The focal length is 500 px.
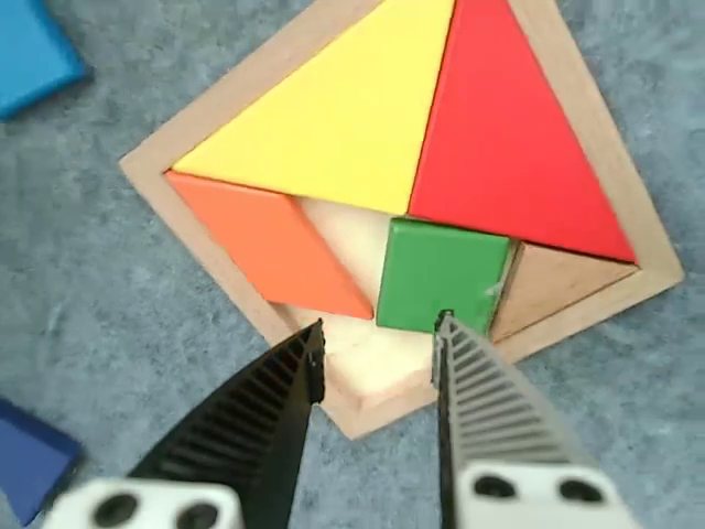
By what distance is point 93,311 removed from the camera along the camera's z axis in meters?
0.175

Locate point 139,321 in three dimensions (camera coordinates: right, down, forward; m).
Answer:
(-0.075, 0.020, 0.176)

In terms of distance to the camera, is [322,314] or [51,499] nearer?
[322,314]

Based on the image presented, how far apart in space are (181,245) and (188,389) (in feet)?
0.189

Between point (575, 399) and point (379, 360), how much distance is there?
7.1 centimetres

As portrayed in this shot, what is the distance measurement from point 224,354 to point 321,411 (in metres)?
0.042

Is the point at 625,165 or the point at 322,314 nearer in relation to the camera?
the point at 625,165

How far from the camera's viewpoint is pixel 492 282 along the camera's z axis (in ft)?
0.491

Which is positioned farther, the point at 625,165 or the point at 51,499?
the point at 51,499

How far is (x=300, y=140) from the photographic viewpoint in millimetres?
137

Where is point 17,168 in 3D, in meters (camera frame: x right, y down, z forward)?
(-0.105, -0.030, 0.156)

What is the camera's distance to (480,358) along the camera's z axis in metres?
0.107

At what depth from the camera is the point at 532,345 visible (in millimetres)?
160

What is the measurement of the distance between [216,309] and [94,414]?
0.072 metres

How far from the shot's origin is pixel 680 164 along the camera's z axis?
0.467 ft

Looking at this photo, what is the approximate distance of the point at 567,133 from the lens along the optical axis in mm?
132

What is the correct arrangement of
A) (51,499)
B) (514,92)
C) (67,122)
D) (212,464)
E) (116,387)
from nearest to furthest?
1. (212,464)
2. (514,92)
3. (67,122)
4. (116,387)
5. (51,499)

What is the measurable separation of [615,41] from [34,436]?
234 mm

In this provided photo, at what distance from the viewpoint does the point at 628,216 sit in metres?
0.141

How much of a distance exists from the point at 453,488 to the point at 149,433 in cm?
15.5

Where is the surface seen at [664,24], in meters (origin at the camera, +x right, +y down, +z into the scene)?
(0.081, -0.062, 0.128)

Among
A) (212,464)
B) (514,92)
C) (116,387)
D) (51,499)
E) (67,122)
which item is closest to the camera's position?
(212,464)

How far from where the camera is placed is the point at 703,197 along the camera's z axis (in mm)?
146
